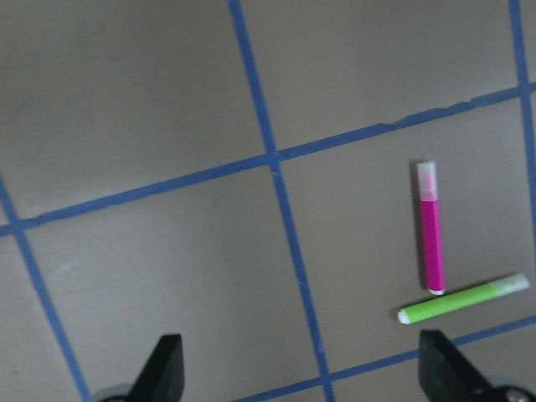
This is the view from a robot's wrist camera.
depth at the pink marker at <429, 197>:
0.36 metres
